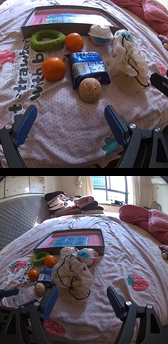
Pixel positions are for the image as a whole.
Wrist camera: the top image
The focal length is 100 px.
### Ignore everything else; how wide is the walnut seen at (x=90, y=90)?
1.3 inches

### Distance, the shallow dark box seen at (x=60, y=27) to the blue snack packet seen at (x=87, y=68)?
5.2 inches

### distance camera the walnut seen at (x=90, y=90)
4.9 inches

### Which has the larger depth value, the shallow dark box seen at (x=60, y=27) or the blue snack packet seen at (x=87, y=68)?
the shallow dark box

